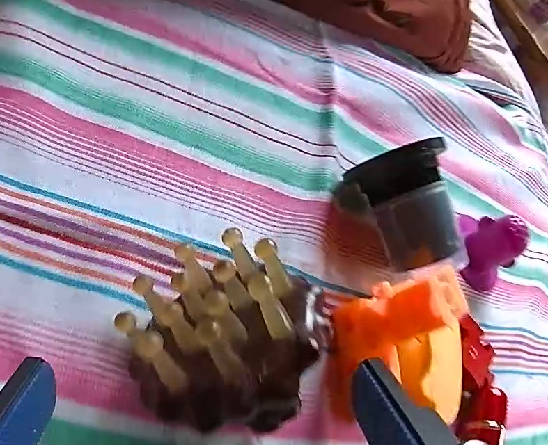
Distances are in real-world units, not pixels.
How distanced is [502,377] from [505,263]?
0.243 ft

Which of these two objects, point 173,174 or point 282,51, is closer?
point 173,174

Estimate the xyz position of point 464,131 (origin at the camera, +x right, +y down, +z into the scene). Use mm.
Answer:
(165, -78, 335)

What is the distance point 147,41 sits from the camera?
200mm

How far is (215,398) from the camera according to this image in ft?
0.332

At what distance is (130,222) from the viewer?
0.154 meters

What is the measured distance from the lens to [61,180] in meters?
0.146

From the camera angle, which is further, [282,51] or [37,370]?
[282,51]

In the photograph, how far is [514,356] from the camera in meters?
0.256

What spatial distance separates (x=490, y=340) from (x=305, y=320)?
0.199 metres

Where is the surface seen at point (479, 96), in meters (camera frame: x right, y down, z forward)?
(0.200, -0.120, 0.364)

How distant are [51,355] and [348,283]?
134 mm

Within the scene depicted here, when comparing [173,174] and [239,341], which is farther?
[173,174]

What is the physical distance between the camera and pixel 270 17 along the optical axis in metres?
0.262

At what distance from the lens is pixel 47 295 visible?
0.416 feet

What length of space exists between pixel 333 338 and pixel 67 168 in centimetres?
13.2

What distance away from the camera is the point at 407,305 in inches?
6.02

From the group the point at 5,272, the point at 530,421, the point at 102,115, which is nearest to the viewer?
the point at 5,272

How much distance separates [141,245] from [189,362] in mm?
63

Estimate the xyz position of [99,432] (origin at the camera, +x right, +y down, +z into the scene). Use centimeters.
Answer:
(-5.4, 6.8, 11.6)

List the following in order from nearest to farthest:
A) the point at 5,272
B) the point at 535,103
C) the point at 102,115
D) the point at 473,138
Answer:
the point at 5,272 → the point at 102,115 → the point at 473,138 → the point at 535,103

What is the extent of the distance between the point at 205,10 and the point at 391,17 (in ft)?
0.512

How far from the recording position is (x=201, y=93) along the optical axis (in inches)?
7.95
